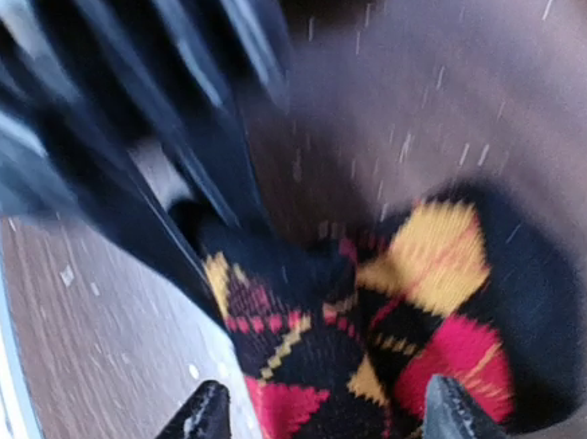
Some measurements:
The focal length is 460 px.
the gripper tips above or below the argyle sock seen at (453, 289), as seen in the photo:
below
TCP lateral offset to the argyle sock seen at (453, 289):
3.7 cm right
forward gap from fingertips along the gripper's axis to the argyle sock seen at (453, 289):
3.7 cm
